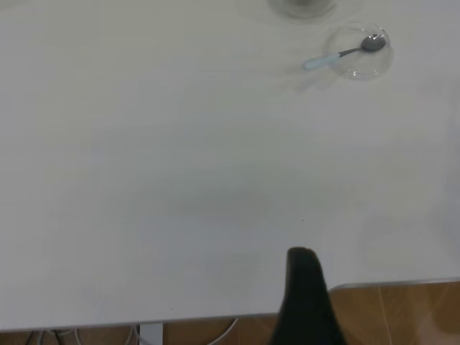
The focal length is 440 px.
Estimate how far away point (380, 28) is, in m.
0.60
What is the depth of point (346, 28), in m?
0.61
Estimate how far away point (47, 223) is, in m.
0.49
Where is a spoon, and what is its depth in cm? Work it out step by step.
Pixel: (372, 43)
Edge pixels: (303, 66), (384, 39)
Apparent size = √((384 - 303)² + (66 - 39)²) = 85 px
True size ≈ 11.7 cm
Depth = focal length · true size / apparent size = 440 · 11.7 / 85 = 60.6 cm
